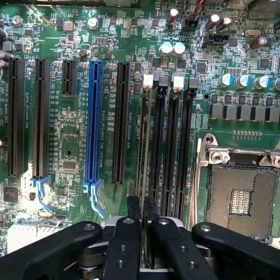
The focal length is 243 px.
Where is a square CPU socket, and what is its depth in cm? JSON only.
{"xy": [245, 197], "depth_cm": 18.5}
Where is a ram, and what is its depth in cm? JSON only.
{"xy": [146, 145], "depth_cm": 17.3}
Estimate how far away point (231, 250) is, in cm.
8.9
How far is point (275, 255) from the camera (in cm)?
8.1
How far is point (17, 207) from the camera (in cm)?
19.6
